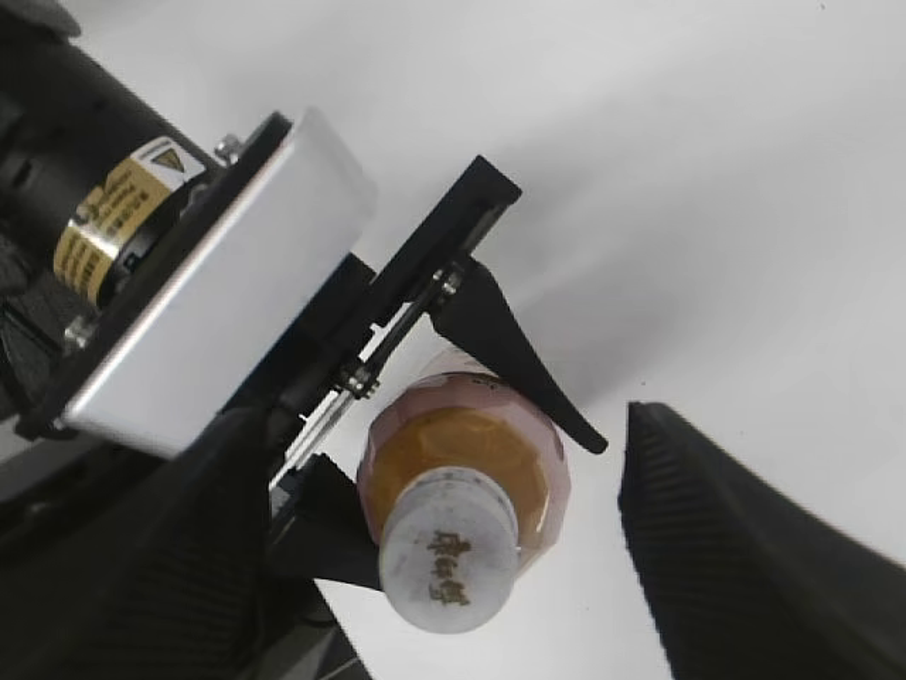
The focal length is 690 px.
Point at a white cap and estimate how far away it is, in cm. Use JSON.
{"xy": [450, 531], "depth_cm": 15.2}
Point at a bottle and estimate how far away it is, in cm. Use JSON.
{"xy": [463, 475], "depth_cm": 16.8}
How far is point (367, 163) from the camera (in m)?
0.372
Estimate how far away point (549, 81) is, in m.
0.362
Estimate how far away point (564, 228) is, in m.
0.363
